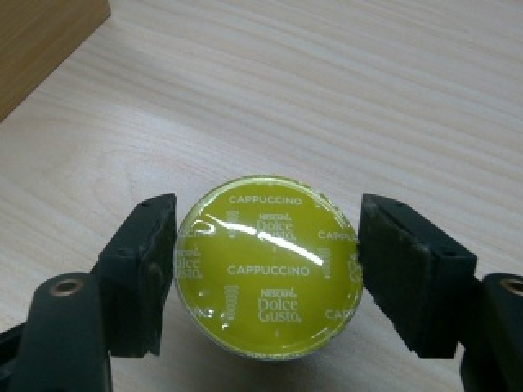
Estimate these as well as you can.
**Question:** Hey, how wide's the lime-green cappuccino capsule at 268,271 in centimeters? A rough figure will do.
**Answer:** ~4 cm

